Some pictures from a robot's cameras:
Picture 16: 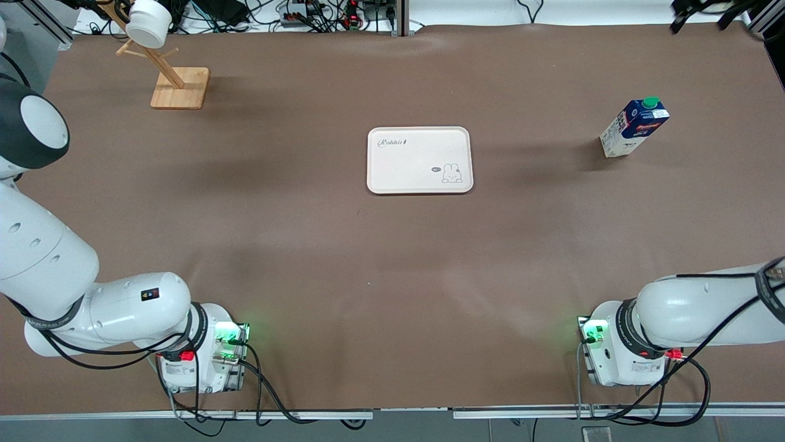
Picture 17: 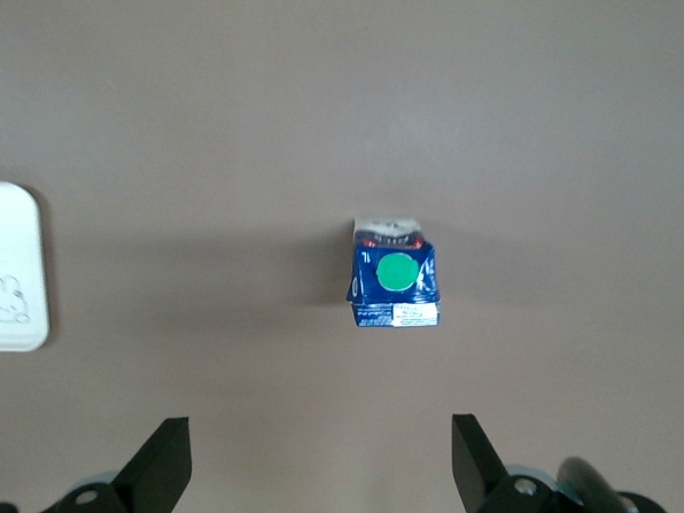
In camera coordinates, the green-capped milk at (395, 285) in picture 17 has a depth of 383 mm.
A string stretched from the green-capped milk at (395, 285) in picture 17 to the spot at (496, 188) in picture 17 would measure 260 mm.
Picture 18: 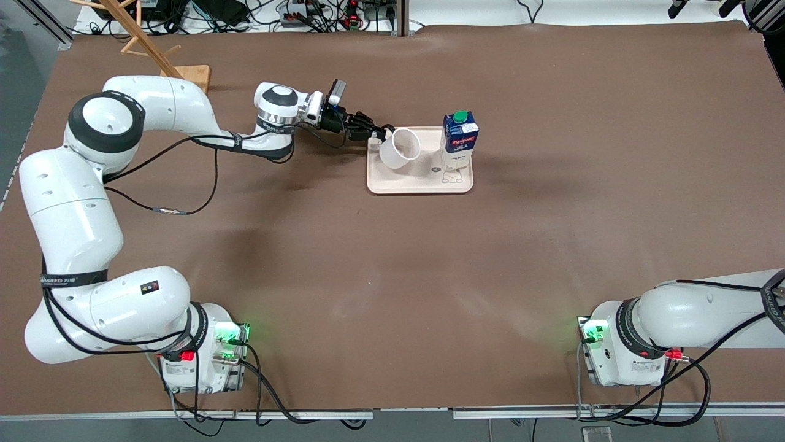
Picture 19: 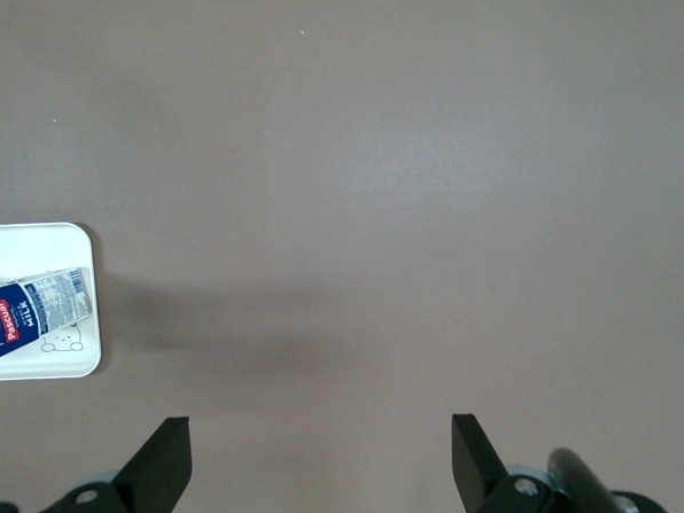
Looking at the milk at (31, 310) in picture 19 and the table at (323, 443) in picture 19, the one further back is the table.
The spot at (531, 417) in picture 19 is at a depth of 640 mm.
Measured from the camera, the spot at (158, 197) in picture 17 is 567 mm away.
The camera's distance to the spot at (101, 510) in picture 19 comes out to 99 mm.
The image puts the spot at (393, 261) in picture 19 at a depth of 622 mm.
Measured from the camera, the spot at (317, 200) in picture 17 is 567 mm away.
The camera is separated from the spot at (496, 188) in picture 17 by 563 mm.
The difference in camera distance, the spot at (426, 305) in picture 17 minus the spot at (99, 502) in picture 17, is 283 mm.
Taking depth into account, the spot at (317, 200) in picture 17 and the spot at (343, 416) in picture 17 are 301 mm apart.
